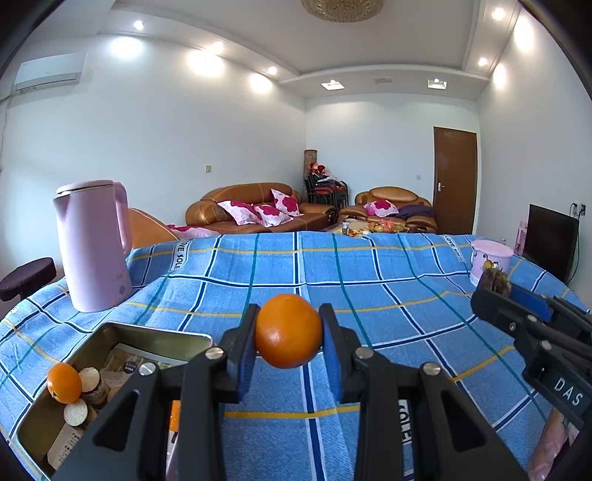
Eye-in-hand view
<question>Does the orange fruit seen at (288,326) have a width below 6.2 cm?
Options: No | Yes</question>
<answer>Yes</answer>
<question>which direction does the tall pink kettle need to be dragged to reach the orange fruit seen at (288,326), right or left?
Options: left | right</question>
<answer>right</answer>
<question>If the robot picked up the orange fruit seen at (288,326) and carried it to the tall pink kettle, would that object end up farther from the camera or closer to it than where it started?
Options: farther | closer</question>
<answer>farther</answer>
